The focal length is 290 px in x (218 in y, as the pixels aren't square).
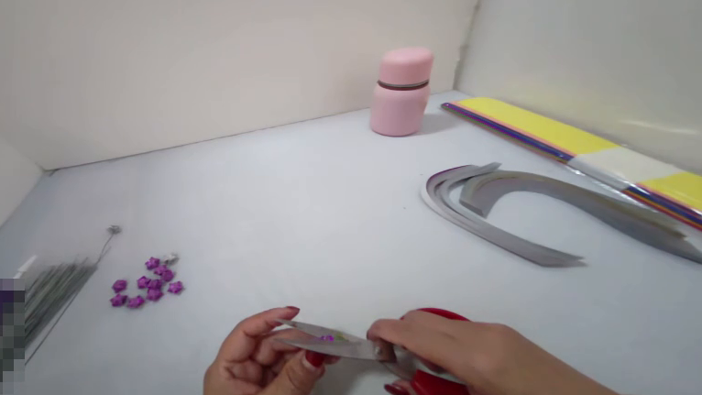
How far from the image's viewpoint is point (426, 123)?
0.532 m

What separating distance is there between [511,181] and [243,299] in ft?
1.175

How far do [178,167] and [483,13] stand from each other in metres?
0.602

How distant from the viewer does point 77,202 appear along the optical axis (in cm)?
32.4

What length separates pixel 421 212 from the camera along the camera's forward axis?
37.3cm

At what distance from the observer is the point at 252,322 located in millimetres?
209

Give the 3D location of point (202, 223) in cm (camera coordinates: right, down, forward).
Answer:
(-18.3, 4.5, 33.3)

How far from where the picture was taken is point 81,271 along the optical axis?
0.885 feet

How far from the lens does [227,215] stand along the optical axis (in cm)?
34.5

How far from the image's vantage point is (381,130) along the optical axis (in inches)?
19.52

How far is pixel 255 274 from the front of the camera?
0.299 meters

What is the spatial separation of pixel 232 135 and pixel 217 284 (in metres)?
0.342

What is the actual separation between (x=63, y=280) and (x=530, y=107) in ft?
2.340

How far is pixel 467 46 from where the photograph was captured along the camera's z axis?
55.8 centimetres

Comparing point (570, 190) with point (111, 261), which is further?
point (570, 190)

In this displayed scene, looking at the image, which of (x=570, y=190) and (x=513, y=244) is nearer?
(x=513, y=244)

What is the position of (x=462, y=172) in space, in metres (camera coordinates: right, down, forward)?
(0.131, -0.047, 0.413)

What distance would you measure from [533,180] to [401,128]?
185 mm

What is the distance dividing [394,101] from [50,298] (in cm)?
53.5

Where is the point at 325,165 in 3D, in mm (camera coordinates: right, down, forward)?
(-39, -65, 435)

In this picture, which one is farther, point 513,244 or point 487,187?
point 487,187
